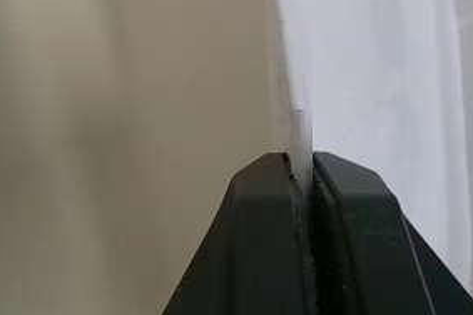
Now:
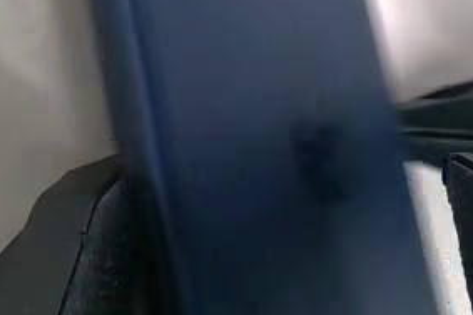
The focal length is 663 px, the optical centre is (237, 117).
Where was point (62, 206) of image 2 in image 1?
on the gripper
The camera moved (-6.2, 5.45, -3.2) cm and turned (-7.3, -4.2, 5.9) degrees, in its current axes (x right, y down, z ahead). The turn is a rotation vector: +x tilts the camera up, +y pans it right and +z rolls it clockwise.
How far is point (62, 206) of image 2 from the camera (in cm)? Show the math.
In image 1: it moves with the camera, so can't triangulate
Depth ≈ 7.8 cm
